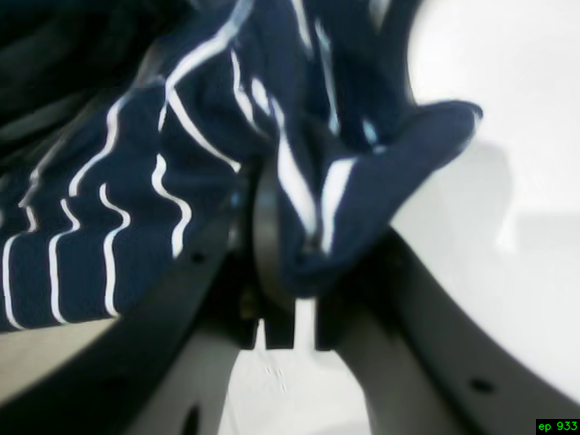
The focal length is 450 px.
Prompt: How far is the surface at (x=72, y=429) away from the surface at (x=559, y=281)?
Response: approx. 192 mm

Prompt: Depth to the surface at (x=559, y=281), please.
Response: approx. 184 mm

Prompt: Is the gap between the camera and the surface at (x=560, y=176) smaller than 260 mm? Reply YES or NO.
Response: YES

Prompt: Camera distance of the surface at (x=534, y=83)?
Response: approx. 177 mm

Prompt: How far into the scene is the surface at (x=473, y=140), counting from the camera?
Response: approx. 189 mm

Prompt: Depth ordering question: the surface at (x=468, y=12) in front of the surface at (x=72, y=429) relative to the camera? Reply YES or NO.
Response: NO

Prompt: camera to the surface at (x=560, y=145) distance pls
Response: approx. 176 mm

